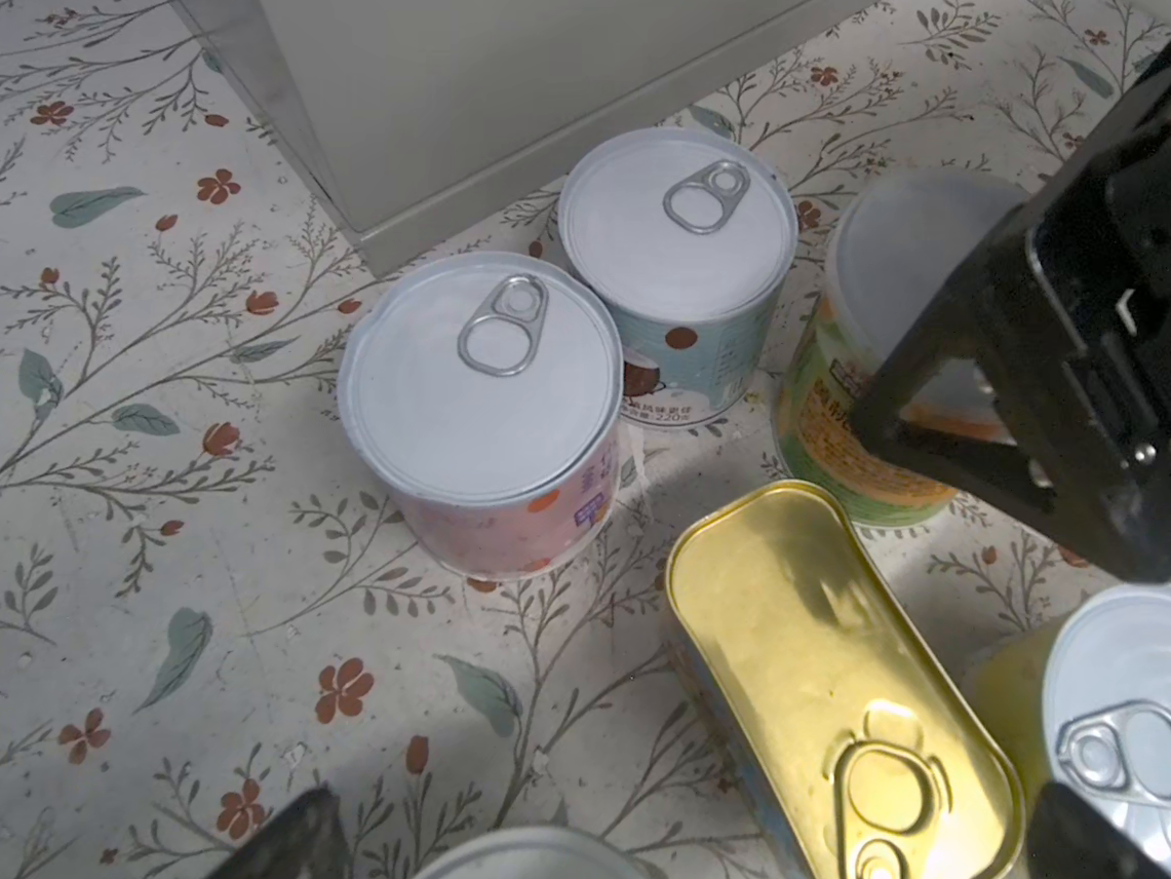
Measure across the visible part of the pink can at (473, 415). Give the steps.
True size ≈ 7.1 cm
Edges: (341, 415), (618, 415)
Apparent size = 618 − 341 = 277 px
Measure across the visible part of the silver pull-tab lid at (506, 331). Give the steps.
True size ≈ 3.1 cm
Edges: (476, 369), (544, 286)
Apparent size = √((544 − 476)² + (369 − 286)²) = 107 px
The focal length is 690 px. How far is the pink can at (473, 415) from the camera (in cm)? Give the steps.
Depth = focal length × true size / apparent size = 690 × 7.1 / 277 = 17.7 cm
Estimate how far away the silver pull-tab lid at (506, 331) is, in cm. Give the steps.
Depth = focal length × true size / apparent size = 690 × 3.1 / 107 = 20.0 cm
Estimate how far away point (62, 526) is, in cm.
21.7
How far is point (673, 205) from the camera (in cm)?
22.1
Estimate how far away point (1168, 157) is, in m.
0.100
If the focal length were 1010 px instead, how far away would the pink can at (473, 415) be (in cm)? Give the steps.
Depth = focal length × true size / apparent size = 1010 × 7.1 / 277 = 25.9 cm
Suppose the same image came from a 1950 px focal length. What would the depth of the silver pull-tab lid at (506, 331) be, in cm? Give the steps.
Depth = focal length × true size / apparent size = 1950 × 3.1 / 107 = 56.5 cm
